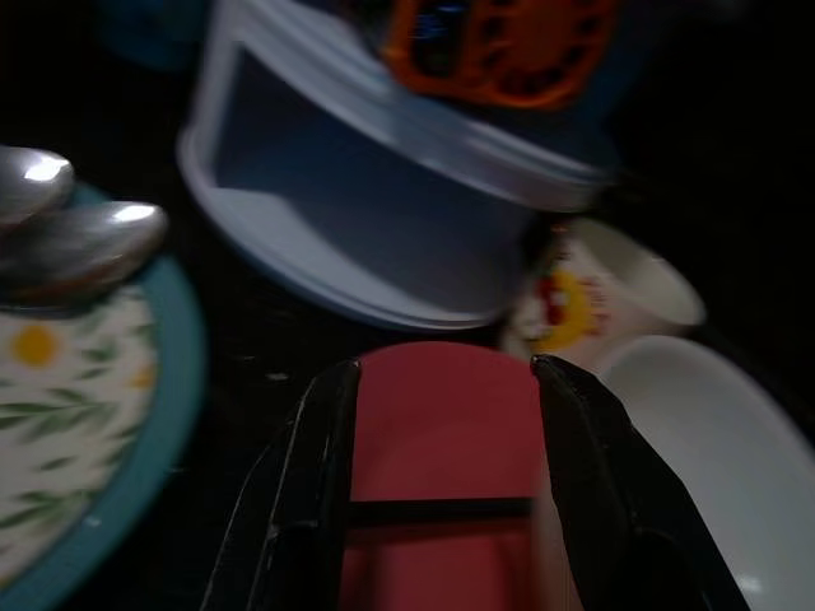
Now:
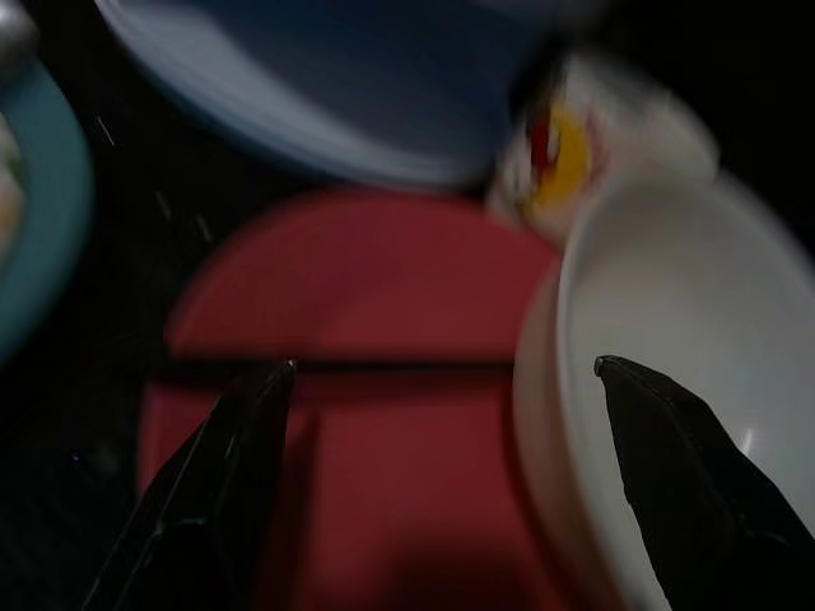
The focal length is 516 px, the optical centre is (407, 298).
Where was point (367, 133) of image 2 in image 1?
[383, 279]
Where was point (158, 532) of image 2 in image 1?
on the gripper
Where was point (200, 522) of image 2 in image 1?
on the gripper
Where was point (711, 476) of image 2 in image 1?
on the gripper
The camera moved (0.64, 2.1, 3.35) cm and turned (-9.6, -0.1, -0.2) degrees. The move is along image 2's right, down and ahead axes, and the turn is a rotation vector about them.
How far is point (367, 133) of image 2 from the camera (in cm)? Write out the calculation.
Same point in image 1: (383, 279)
Lens distortion: small
With the camera's turn undone = (383, 279) rotated by (9.6, 0.1, 0.2) degrees = (384, 191)
Shift in y = 191 - 133 = 58 px
Pixels from centre = 191 - 298 = -107 px
Depth = (focal length * move down - pixels from centre * move ahead) / shift = (516 * 2.1 - (-107) * 3.35) / 58 = (1083.6 - (-358.45)) / 58 = 1442.05 / 58 = 24.9 cm
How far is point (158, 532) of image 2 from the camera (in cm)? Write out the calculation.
Same point in image 1: it moves with the camera, so can't triangulate
Depth ≈ 6.3 cm
